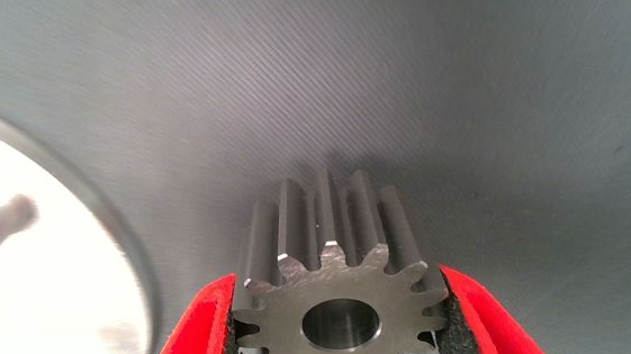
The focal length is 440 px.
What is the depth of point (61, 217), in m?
0.108
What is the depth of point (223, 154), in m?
0.107
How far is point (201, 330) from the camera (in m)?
0.078
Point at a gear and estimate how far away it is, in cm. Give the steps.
Pixel: (316, 327)
Edges: (247, 276), (443, 282)
Span in the image = √((443 - 247)² + (282 - 276)²) = 196 px
Actual span ≈ 3.6 cm
Depth = focal length × actual span / span in the image = 440 × 3.6 / 196 = 8.1 cm
